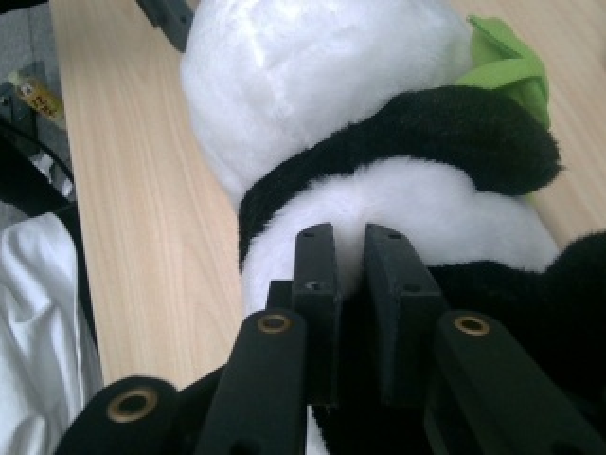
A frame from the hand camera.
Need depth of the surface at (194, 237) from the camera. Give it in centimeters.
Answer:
Roughly 26.1 centimeters from the viewpoint.
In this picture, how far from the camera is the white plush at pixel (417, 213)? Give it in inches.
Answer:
Looks like 4.4 inches.
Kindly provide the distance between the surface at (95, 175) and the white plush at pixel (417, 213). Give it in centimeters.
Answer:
That's roughly 25.6 centimeters.
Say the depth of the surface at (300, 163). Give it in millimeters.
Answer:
About 143 millimeters.
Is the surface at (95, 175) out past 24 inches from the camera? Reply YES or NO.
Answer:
NO
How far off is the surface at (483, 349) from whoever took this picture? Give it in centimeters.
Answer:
About 6.1 centimeters.
